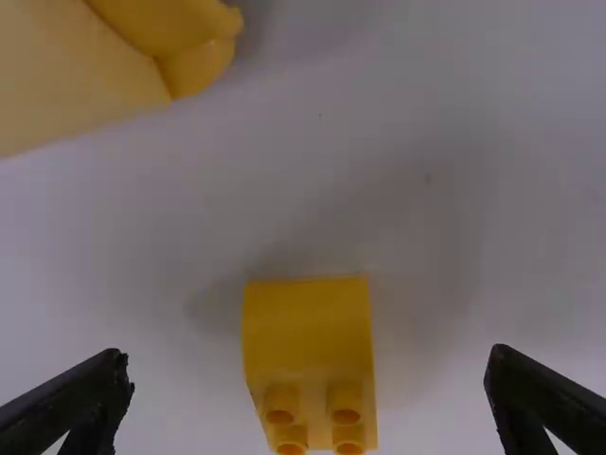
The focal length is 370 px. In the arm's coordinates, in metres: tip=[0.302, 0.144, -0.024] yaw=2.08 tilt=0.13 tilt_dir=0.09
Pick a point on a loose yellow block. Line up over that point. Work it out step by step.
Loose yellow block: at (311, 360)
Spot straight below the gripper: (306, 368)
Offset right in the picture ≈ 0.002 m
Offset up in the picture ≈ 0.012 m
Picture right, in the arm's axes = (cos(yaw), sin(yaw)) = (cos(2.08), sin(2.08)) = (-0.487, 0.873)
Picture up, in the arm's axes = (-sin(yaw), cos(yaw)) = (-0.873, -0.487)
Move = offset right · picture right + offset up · picture up = 0.002 · (-0.487, 0.873) + 0.012 · (-0.873, -0.487) = (-0.011, -0.004) m
Target = tip + move = (0.302, 0.144) + (-0.011, -0.004) = (0.291, 0.140) m
Length of the move = √((-0.011)² + (-0.004)²) = 0.012 m
Lined up already (within 0.02 m)? 0.012 < 0.02, so yes
